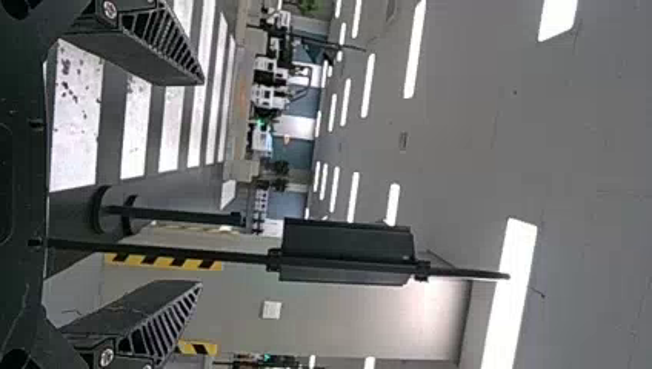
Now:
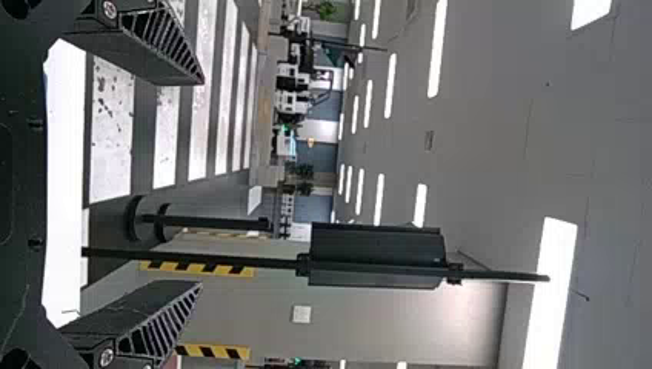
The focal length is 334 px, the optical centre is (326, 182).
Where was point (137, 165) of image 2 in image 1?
[104, 154]
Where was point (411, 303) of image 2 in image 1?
[379, 299]
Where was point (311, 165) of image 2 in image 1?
[286, 161]
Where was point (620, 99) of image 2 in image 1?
[579, 109]
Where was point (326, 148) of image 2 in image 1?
[303, 145]
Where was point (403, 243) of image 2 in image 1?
[374, 240]
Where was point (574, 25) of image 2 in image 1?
[541, 37]
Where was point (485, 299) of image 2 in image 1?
[450, 295]
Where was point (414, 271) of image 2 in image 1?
[383, 267]
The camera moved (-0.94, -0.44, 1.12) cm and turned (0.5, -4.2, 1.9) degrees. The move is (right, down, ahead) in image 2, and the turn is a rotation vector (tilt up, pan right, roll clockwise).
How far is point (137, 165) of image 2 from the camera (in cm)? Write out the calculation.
Same point in image 1: (104, 154)
Lens distortion: small
Corrected for the turn = (104, 154) rotated by (-0.5, 4.2, -1.9) degrees = (137, 165)
Parallax in x = 137 - 137 = 0 px, too small to triangulate
Estimated depth ≈ 217.8 cm
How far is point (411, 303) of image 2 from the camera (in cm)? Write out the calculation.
Same point in image 1: (379, 299)
Lens distortion: small
Corrected for the turn = (379, 299) rotated by (-0.5, 4.2, -1.9) degrees = (409, 302)
Parallax in x = 409 - 411 = -2 px, too small to triangulate
Estimated depth ≈ 255.3 cm
